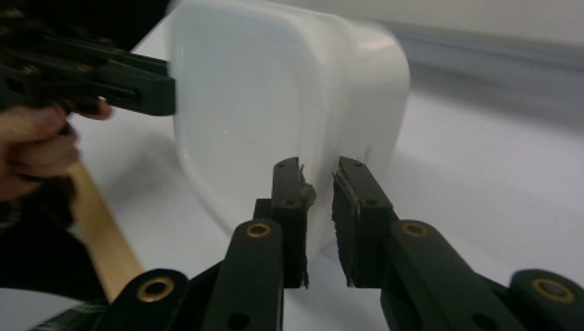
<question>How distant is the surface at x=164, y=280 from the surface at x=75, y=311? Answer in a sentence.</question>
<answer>I get 36.3 centimetres.</answer>
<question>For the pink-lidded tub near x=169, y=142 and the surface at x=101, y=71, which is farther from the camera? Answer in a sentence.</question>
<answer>I don't see any pink-lidded tub in this image.</answer>
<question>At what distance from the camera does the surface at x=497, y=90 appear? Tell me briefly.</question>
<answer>17.6 centimetres, roughly.</answer>
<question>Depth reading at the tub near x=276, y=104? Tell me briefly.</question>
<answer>12.2 centimetres or so.</answer>
